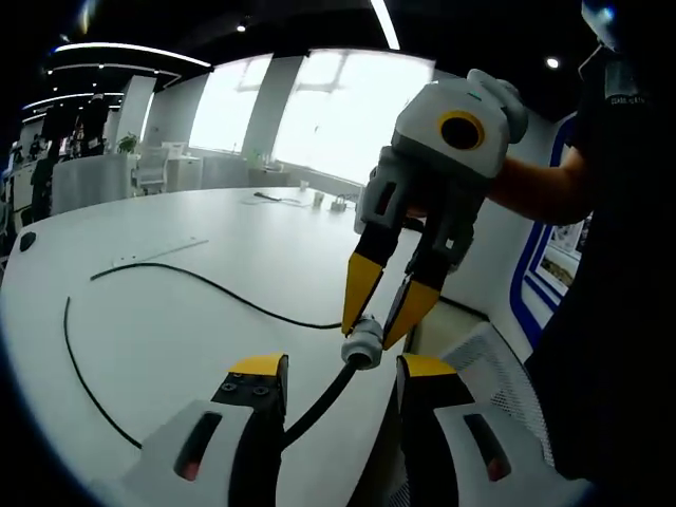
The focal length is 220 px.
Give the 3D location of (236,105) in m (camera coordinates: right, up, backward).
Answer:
(-1.853, 2.642, -2.930)

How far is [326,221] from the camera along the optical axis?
113.7cm

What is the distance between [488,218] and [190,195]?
2621 millimetres

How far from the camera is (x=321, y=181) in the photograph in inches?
106.13

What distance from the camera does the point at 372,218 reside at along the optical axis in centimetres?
14.4

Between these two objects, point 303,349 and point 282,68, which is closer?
point 303,349

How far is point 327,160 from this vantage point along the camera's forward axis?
8.624 ft

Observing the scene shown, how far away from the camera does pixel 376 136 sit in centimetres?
233.5

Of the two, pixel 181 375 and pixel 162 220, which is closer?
pixel 181 375

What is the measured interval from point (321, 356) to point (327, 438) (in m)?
0.14

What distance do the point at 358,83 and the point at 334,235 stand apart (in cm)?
246.7

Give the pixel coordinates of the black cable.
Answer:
[316,404]

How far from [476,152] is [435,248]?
0.230ft

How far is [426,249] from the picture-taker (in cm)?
14.4

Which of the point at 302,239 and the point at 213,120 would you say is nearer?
the point at 302,239

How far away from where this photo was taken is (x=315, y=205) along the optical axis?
4.676 feet

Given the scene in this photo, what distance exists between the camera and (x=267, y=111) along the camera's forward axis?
2716 millimetres

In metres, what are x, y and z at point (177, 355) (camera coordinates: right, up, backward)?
(-0.230, -0.139, -0.228)
